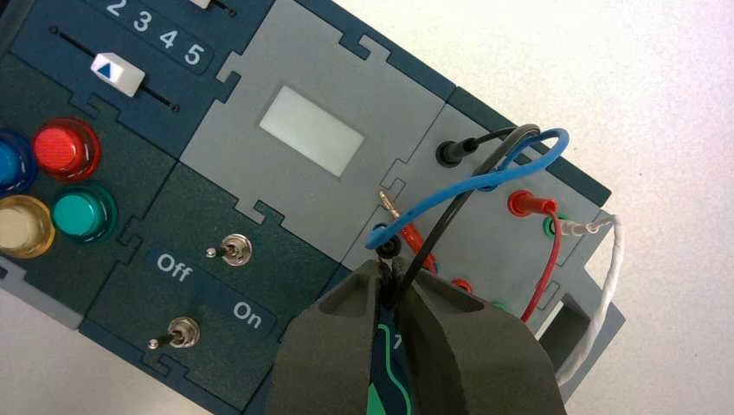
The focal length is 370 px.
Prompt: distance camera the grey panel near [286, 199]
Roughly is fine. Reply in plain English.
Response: From the lens, the grey panel near [286, 199] is about 191mm away.

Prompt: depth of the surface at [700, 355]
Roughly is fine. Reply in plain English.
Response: The depth at the surface at [700, 355] is 289mm.

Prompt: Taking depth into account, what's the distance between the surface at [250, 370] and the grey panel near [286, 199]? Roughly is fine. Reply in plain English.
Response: The grey panel near [286, 199] lies at a distance from the surface at [250, 370] of about 95mm.

